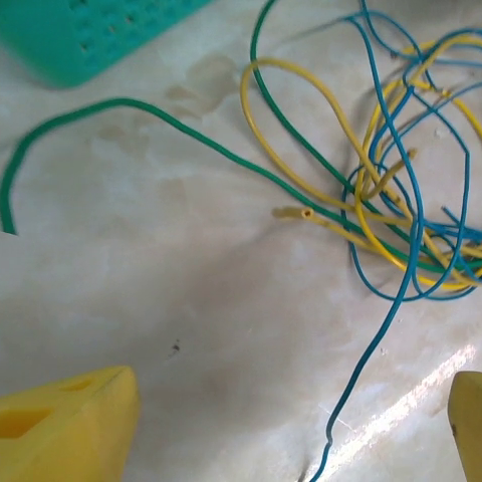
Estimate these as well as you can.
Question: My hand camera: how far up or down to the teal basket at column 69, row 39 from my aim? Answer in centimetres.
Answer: up by 7.7

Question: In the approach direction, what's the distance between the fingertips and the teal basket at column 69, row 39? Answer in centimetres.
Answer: 9.2

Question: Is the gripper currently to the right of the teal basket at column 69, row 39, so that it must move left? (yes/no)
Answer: Yes.

